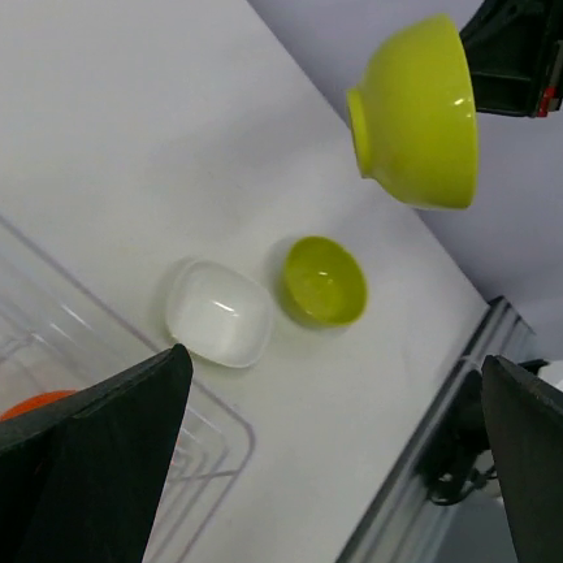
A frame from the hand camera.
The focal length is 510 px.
In photo terms, if a rope tied to the dish rack located at (25, 332) is pulled rightwards, does the dish rack located at (25, 332) move toward the centre or away from the centre?
toward the centre

When the dish rack located at (25, 332) is dragged toward the photo's centre, which side of it leads, left or right?
right

